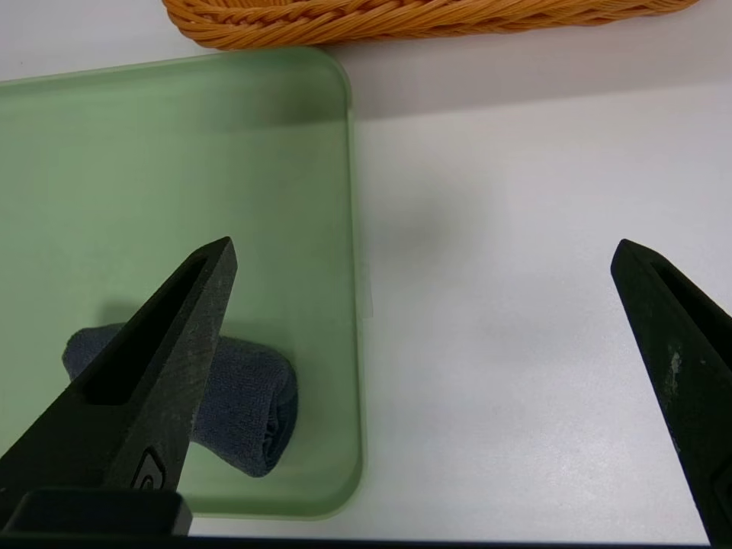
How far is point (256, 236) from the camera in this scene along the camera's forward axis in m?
0.298

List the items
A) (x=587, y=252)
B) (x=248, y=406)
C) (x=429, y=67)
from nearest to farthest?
(x=248, y=406)
(x=587, y=252)
(x=429, y=67)

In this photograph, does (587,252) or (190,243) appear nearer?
(587,252)

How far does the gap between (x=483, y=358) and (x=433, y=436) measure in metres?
0.052

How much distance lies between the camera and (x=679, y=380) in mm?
87

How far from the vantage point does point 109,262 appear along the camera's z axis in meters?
0.315

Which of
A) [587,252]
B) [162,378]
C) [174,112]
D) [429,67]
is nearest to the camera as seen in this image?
[162,378]

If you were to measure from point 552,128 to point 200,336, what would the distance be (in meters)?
0.240

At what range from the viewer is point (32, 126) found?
33.0 centimetres

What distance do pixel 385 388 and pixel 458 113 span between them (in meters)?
0.163

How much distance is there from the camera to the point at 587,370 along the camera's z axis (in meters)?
0.261

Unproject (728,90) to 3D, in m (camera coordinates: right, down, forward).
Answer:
(0.193, -0.098, 0.256)

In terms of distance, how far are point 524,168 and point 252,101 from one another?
6.55 inches

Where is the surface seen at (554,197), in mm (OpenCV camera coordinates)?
(104, -43, 269)

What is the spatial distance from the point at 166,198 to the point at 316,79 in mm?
118

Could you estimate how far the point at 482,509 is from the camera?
267 millimetres

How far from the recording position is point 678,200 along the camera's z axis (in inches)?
10.14

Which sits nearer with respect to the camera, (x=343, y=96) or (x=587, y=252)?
(x=587, y=252)

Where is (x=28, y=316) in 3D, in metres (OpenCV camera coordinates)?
(-0.218, 0.027, 0.323)

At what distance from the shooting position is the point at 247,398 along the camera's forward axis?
0.795ft

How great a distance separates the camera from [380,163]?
0.289 meters

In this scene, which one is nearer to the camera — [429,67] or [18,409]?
[429,67]

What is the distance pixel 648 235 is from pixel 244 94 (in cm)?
24.6
